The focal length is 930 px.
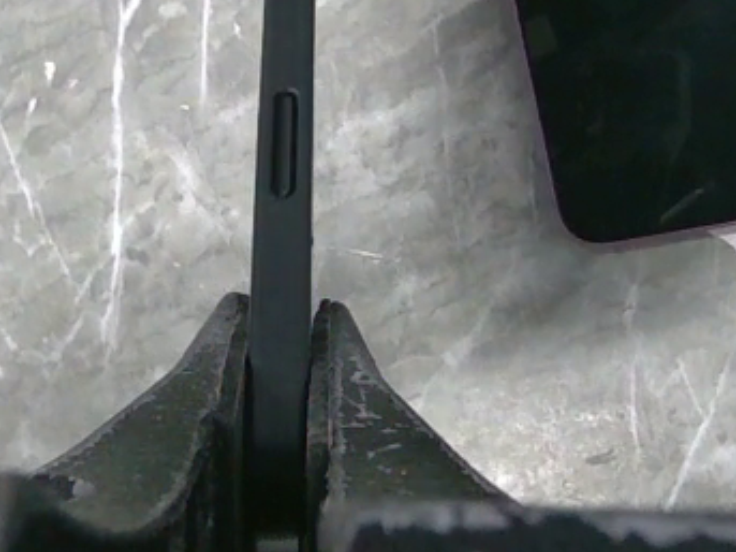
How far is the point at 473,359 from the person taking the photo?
278 millimetres

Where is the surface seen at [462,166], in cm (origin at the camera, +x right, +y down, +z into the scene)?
(2.7, -3.2, 26.9)

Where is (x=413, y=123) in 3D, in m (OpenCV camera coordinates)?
(0.013, -0.045, 0.270)

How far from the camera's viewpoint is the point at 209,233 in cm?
29.2

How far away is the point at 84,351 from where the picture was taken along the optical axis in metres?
0.310

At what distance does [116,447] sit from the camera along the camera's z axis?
87 mm

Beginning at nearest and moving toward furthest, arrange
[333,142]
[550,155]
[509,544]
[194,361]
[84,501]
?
[509,544] < [84,501] < [194,361] < [550,155] < [333,142]

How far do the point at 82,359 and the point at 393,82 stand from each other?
5.51 inches

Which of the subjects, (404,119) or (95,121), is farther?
(95,121)

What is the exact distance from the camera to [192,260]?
0.295 meters

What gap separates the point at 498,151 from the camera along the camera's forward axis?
266 mm

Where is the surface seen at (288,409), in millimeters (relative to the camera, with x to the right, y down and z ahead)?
(-8, 14, 98)

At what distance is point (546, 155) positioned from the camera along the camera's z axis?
262 millimetres

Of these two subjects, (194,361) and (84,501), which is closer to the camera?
(84,501)

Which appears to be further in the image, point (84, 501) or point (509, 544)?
point (84, 501)

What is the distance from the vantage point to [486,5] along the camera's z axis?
26.0 cm

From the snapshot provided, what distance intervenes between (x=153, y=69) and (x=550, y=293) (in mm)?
140

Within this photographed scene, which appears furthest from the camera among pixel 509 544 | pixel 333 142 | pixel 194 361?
pixel 333 142

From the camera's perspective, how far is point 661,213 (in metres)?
0.251

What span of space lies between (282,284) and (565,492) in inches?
7.30

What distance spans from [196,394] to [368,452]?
23mm

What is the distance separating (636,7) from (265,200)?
0.526 ft

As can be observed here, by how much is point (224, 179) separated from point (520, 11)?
0.103m
